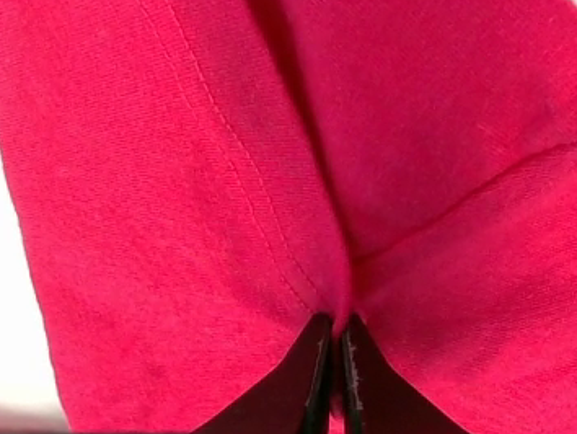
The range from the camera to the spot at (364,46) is 115 millimetres.
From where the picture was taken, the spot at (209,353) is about 166 millimetres away.
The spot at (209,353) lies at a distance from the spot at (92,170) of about 54 millimetres.
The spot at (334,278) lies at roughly 140 millimetres from the camera.
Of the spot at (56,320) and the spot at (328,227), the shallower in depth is the spot at (328,227).
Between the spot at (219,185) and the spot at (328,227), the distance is 25 millimetres.
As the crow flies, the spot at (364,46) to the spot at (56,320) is 112 millimetres.
